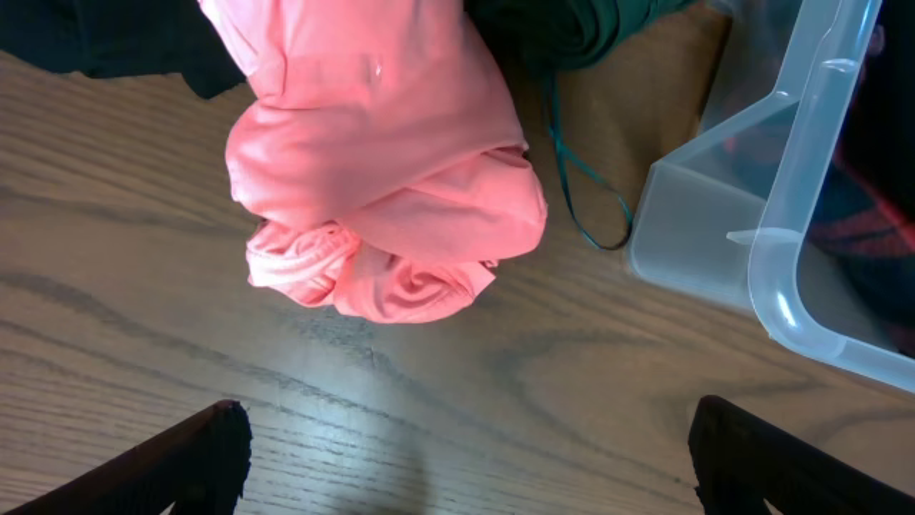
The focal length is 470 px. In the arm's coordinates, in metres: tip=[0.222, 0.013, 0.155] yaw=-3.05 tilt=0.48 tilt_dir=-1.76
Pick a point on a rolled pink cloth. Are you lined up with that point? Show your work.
Rolled pink cloth: at (386, 158)
Where the gripper would land: (419, 325)
Error right in the image ~ -0.017 m
Error up in the image ~ 0.079 m
Image right, in the arm's axes = (cos(yaw), sin(yaw)) = (cos(-3.05), sin(-3.05)) = (-0.996, -0.091)
Image up, in the arm's axes = (-sin(yaw), cos(yaw)) = (0.091, -0.996)
Move = error right * image right + error up * image up = -0.017 * (-0.996, -0.091) + 0.079 * (0.091, -0.996) = (0.024, -0.077) m
Target = tip + move = (0.222, 0.013) + (0.024, -0.077) = (0.246, -0.064) m
Length of the move = sqrt(0.024**2 + (-0.077)**2) = 0.081 m
Lined up (within 0.02 m)? 0.081 >= 0.02, so no
